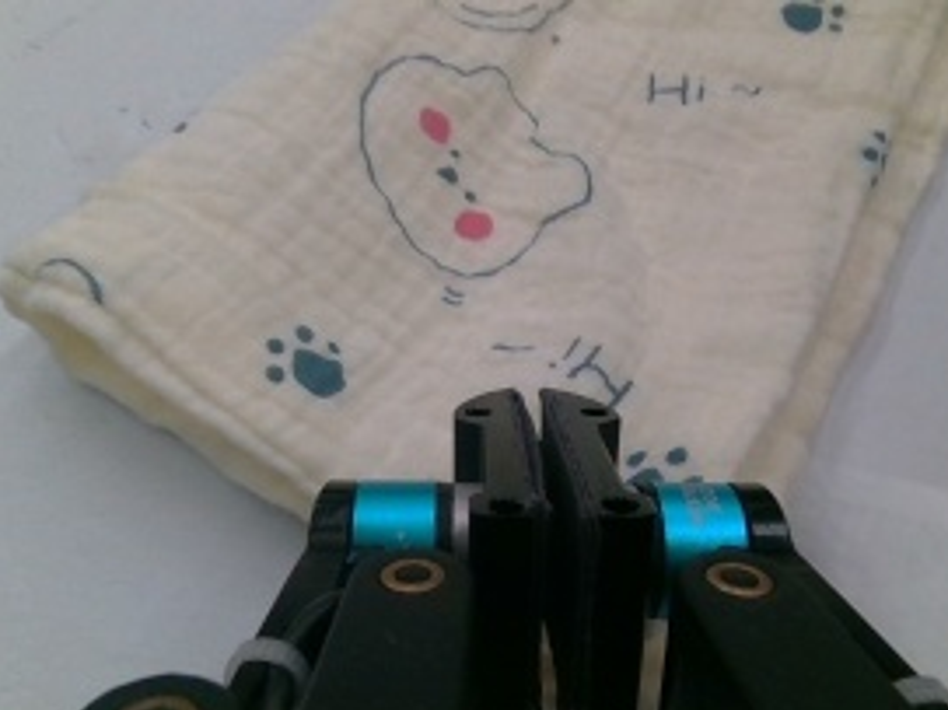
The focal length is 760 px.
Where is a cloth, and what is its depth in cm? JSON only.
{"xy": [554, 194], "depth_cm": 16.7}
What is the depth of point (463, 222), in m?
0.163
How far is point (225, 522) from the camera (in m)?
0.131
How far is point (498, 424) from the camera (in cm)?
9.7
